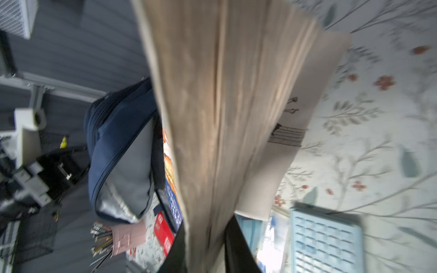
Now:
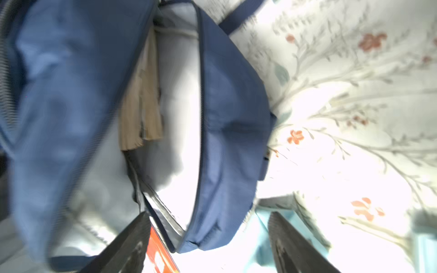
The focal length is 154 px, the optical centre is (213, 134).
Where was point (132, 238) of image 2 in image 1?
on the gripper
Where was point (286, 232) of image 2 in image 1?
on the gripper
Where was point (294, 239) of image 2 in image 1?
on the gripper
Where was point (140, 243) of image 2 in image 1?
on the gripper
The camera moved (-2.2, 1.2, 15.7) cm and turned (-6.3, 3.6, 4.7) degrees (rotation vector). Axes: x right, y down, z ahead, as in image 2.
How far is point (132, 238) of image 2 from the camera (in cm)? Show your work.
Same point in image 1: it moves with the camera, so can't triangulate
Depth ~ 7.0 cm
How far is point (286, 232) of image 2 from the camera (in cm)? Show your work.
Same point in image 1: it moves with the camera, so can't triangulate
Depth ~ 8.0 cm
